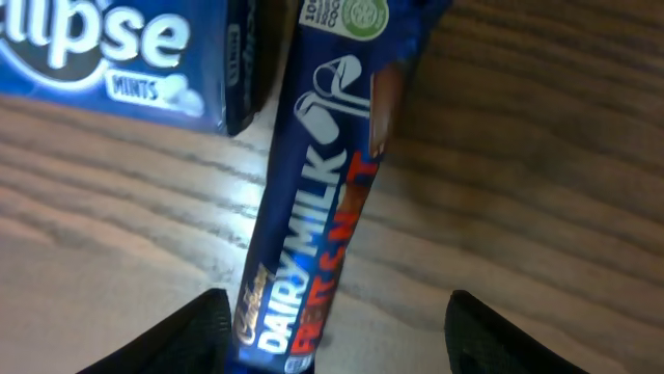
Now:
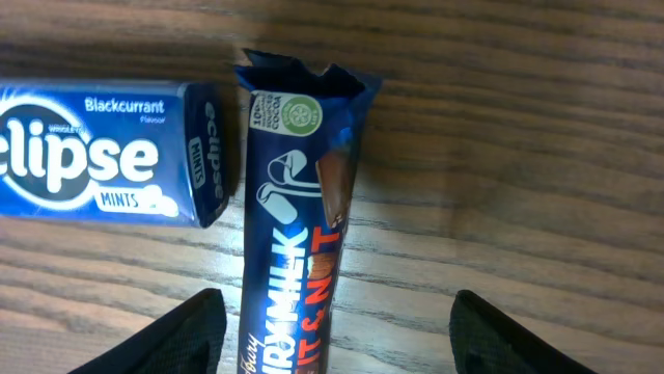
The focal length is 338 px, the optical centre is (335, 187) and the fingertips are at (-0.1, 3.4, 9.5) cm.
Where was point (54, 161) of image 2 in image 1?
[60, 28]
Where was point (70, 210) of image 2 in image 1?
[73, 94]
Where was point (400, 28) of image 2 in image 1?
out of view
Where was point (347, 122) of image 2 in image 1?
[413, 32]
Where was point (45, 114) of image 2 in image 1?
out of view
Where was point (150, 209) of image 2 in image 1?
[171, 104]
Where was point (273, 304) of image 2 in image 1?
[292, 235]
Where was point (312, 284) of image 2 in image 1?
[338, 217]
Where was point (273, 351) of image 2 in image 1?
[283, 285]
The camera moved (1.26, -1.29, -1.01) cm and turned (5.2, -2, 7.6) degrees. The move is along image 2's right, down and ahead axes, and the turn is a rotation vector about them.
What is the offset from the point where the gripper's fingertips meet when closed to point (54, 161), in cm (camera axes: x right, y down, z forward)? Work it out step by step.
Match in image 1: (60, 28)
Lens distortion: small
With the camera's turn undone = (60, 28) rotated by (-5.2, 2, -7.6) degrees = (72, 102)
Disparity in y = 102 - 161 = -59 px
Pixels from centre = 102 - 187 = -85 px
Depth = (focal length × move down - pixels from centre × move ahead) / disparity = (338 × (-1.29) - (-85) × (-1.01)) / (-59) = (-436.02 - 85.85) / (-59) = -521.87 / (-59) = 8.8 cm
Right of the camera = (x - centre x) × depth / focal length = (54 - 335) × 8.8 / 338 = -7.3 cm
Down from the camera = (y - centre y) × depth / focal length = (161 - 187) × 8.8 / 338 = -0.7 cm
From the fingertips = (right, down, depth) - fingertips = (-7.3, -0.7, 8.8) - (-0.1, 3.4, 9.5) = (-7.2, -4.1, -0.7) cm
Is that point where the fingertips would close? no
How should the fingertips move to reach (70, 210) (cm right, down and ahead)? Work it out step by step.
Match in image 1: (73, 94)
Lens distortion: small
With the camera's turn undone = (73, 94) rotated by (-5.2, 2, -7.6) degrees = (88, 161)
Disparity in y = 161 - 210 = -49 px
Pixels from centre = 161 - 187 = -26 px
Depth = (focal length × move down - pixels from centre × move ahead) / disparity = (338 × (-1.29) - (-26) × (-1.01)) / (-49) = (-436.02 - 26.26) / (-49) = -462.28 / (-49) = 9.4 cm
Right of the camera = (x - centre x) × depth / focal length = (70 - 335) × 9.4 / 338 = -7.4 cm
Down from the camera = (y - centre y) × depth / focal length = (210 - 187) × 9.4 / 338 = 0.6 cm
From the fingertips = (right, down, depth) - fingertips = (-7.4, 0.6, 9.4) - (-0.1, 3.4, 9.5) = (-7.3, -2.8, -0.1) cm
Is that point where the fingertips would close? no
